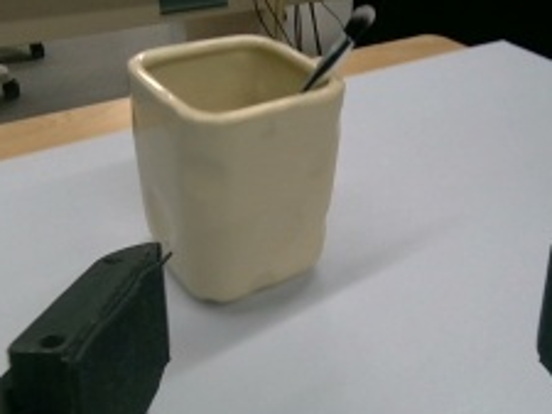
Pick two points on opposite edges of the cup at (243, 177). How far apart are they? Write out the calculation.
Physical size ≈ 12.7 cm
Edge pixels: (232, 38), (253, 289)
Size in pixels = √((253 − 232)² + (289 − 38)²) = 252 px
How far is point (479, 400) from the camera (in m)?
0.238
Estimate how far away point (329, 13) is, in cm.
192.5
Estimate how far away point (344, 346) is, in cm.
25.7
